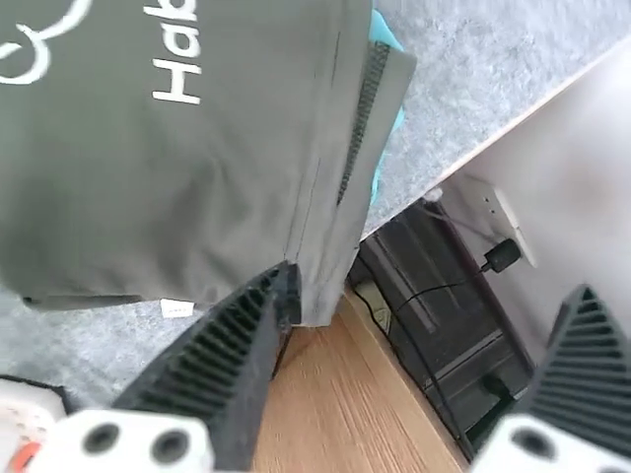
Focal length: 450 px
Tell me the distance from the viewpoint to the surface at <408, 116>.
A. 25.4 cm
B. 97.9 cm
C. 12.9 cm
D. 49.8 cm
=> A.
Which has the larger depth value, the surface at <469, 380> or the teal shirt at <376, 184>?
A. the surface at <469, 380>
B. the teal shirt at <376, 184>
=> A.
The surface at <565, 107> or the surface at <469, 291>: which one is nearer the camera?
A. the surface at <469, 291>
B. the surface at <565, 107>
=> B.
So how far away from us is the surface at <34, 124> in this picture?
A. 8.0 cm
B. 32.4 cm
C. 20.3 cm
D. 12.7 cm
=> C.
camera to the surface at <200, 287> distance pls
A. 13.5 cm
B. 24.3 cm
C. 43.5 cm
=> B.
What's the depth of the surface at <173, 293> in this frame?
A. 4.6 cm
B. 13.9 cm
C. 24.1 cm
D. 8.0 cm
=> C.
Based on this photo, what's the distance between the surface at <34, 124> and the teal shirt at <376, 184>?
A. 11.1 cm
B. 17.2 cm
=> B.
